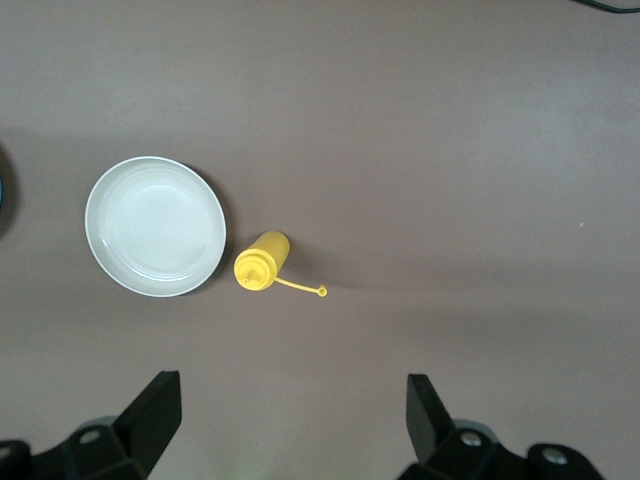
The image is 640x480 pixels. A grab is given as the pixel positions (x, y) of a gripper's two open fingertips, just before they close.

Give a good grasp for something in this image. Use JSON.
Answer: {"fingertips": [[229, 267], [287, 262]]}

